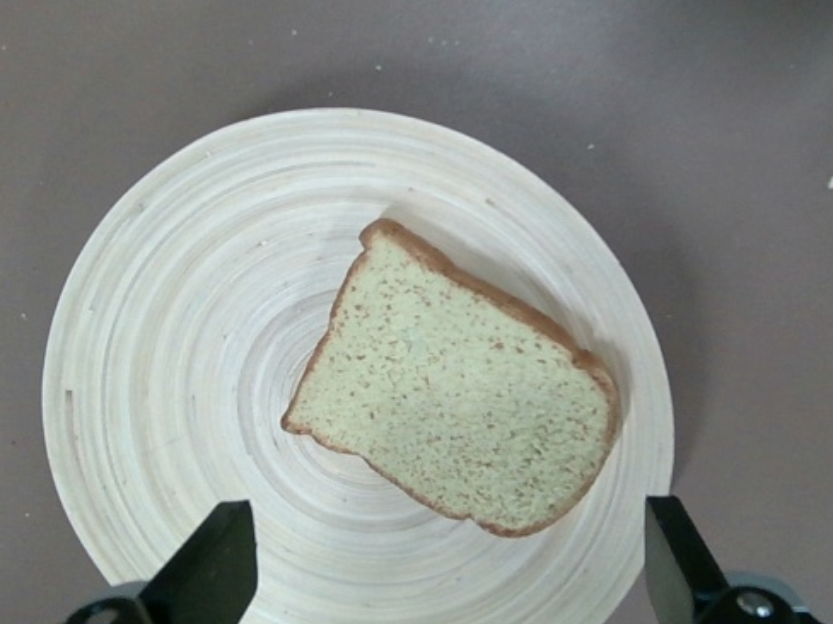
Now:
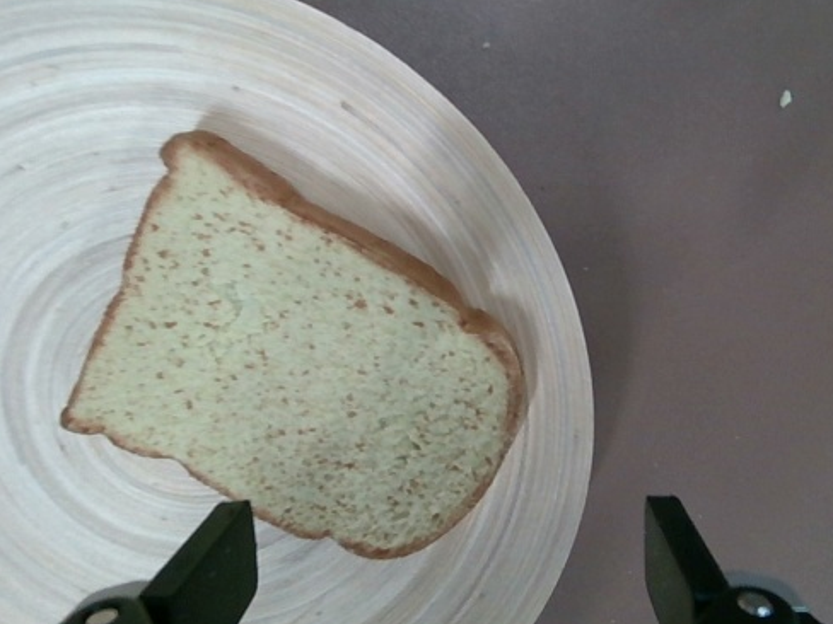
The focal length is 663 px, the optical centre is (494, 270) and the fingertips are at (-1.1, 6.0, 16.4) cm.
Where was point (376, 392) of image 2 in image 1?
[509, 411]
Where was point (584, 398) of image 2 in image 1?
[666, 419]
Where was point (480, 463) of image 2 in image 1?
[586, 466]
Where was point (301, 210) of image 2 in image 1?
[457, 277]
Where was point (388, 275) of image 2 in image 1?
[520, 325]
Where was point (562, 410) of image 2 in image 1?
[649, 428]
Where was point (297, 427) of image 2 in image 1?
[450, 434]
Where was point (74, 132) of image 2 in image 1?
[297, 219]
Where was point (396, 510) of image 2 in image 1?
[522, 500]
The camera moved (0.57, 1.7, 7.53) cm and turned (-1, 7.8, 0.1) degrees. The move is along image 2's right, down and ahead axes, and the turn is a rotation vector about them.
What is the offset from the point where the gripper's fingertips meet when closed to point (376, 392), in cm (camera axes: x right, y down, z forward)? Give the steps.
Same point in image 1: (509, 411)
Lens distortion: small
With the camera's turn undone = (509, 411) rotated by (1, -7.8, -0.1) degrees = (419, 400)
Disparity in x = 419 - 376 = 43 px
Pixels from centre = 419 - 494 = -75 px
Depth = (focal length * move right - pixels from centre * move ahead) / disparity = (663 * 0.57 - (-75) * 7.53) / 43 = (377.91 - (-564.75)) / 43 = 942.66 / 43 = 21.9 cm
Right of the camera = (x - centre x) * depth / focal length = (376 - 494) * 21.9 / 663 = -3.9 cm
Down from the camera = (y - centre y) * depth / focal length = (392 - 270) * 21.9 / 663 = 4.0 cm
Offset = (right, down, depth) - fingertips = (-3.9, 4.0, 21.9) - (-1.1, 6.0, 16.4) = (-2.8, -2.0, 5.5) cm
Between the fingers? no
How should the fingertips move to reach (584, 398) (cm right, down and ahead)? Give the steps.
Same point in image 1: (666, 419)
Lens distortion: small, but there's too little parallax to triangulate reliably
Depth by eye ~ 21.5 cm
Right of the camera = (x - centre x) * depth / focal length = (584 - 494) * 21.5 / 663 = 2.9 cm
Down from the camera = (y - centre y) * depth / focal length = (398 - 270) * 21.5 / 663 = 4.2 cm
Offset = (right, down, depth) - fingertips = (2.9, 4.2, 21.5) - (-1.1, 6.0, 16.4) = (4.0, -1.8, 5.1) cm
Between the fingers? no
